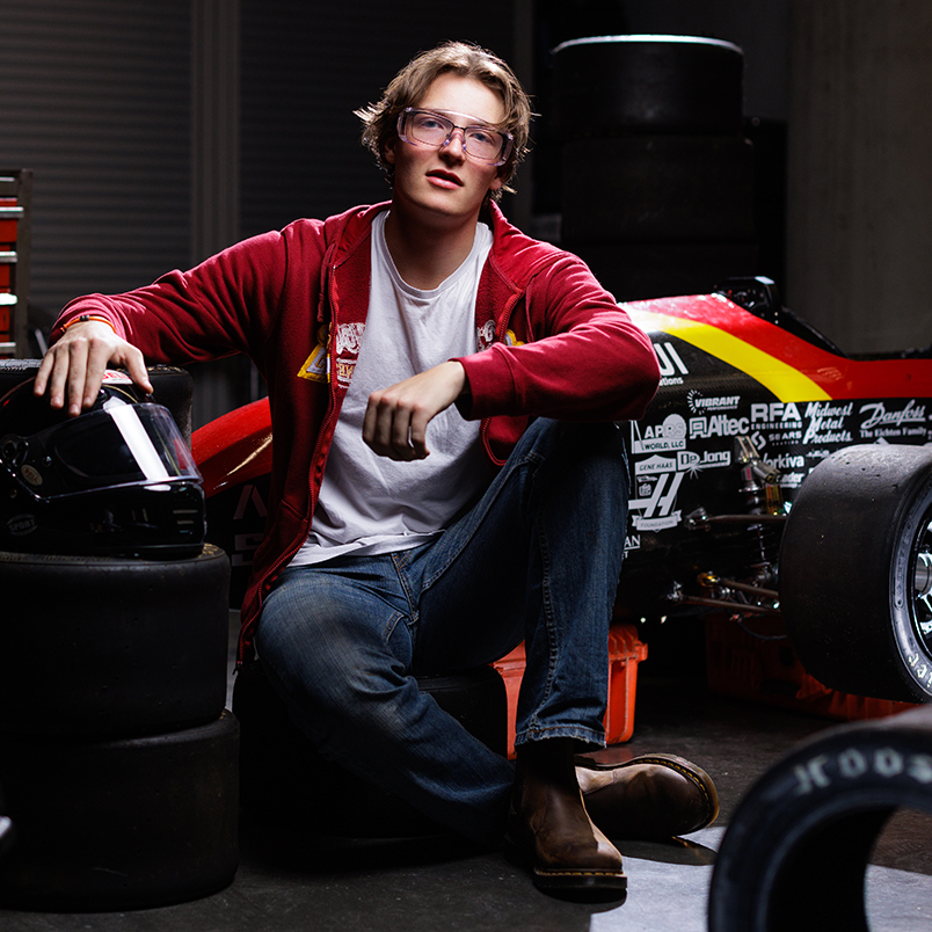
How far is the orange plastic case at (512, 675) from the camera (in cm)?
313.9
